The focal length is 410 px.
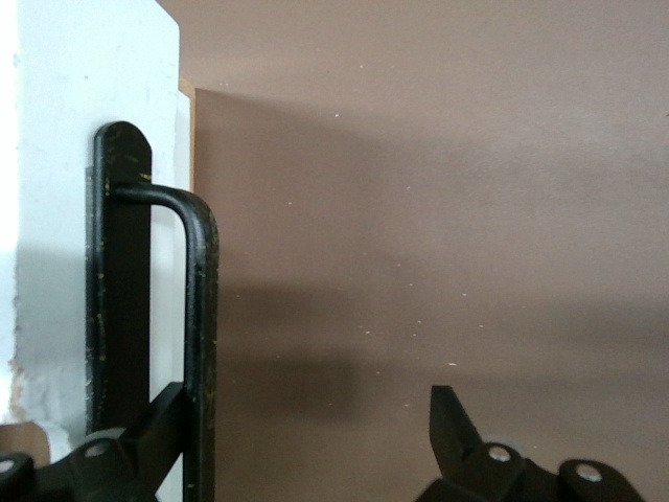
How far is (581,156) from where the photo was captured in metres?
0.263

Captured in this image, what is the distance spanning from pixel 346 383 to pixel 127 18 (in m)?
0.243

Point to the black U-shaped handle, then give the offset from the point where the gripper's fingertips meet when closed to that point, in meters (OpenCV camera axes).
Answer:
[199, 304], offset (-0.035, -0.046, -0.031)

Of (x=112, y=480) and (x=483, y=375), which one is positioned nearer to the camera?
(x=112, y=480)

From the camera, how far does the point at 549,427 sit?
0.898 feet

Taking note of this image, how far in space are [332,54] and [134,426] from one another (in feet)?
0.837

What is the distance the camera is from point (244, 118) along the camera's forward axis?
289mm

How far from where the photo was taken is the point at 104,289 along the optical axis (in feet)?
0.458

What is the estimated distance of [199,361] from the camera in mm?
135

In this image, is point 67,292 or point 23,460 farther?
point 67,292

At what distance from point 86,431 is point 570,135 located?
0.995 ft

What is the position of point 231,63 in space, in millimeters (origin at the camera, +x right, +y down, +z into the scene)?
(-76, -138, 288)

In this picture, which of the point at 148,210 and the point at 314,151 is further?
the point at 314,151

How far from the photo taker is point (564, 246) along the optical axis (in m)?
0.267

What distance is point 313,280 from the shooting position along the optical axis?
0.289m

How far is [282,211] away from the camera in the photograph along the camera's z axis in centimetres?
28.9

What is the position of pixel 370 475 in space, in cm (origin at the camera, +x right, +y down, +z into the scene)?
(2.4, 15.9, 29.1)

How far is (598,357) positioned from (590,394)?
2.6cm
